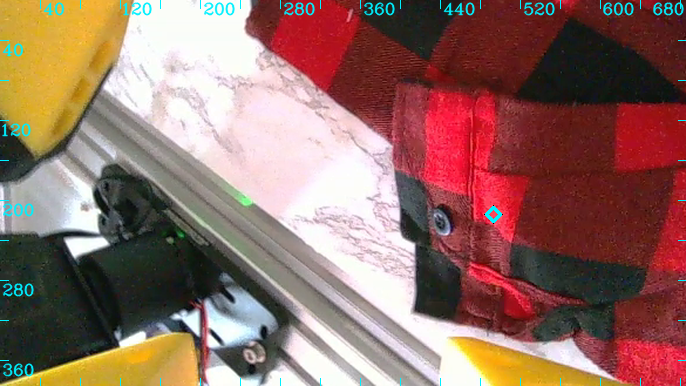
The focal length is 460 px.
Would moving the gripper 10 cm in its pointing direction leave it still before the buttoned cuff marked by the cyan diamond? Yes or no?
No
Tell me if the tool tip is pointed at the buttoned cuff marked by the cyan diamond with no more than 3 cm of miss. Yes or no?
No
